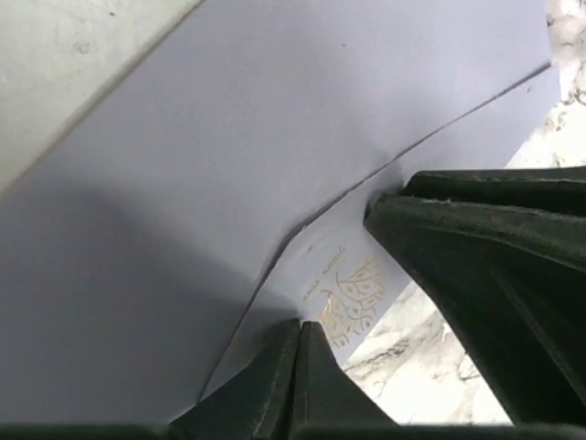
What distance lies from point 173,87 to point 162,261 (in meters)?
0.037

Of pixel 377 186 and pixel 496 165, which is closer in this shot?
pixel 377 186

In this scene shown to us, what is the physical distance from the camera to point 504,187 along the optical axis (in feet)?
0.438

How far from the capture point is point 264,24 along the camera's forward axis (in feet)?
0.382

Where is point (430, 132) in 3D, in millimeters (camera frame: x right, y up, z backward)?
(40, 26, -161)

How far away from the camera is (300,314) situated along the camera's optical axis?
0.153 meters

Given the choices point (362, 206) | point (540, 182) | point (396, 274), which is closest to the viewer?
point (540, 182)

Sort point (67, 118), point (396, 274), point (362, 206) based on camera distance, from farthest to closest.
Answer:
1. point (396, 274)
2. point (362, 206)
3. point (67, 118)

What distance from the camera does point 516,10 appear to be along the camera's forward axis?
0.167 metres

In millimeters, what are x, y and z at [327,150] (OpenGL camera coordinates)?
(9, 17, -138)

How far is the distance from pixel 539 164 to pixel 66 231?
17.3 centimetres

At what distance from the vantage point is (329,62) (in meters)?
0.130

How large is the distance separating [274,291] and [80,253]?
0.171 ft

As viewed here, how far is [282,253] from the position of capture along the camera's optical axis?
0.141 meters

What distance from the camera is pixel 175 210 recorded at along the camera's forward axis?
118 mm

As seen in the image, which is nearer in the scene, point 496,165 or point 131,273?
point 131,273

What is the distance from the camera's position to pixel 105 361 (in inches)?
4.70

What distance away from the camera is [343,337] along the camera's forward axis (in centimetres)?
16.9

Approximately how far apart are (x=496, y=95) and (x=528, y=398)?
0.096 m

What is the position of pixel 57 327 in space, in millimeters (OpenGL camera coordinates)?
(-47, -22, -110)

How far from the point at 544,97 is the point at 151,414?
0.544ft

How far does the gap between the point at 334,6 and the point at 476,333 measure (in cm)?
8.6
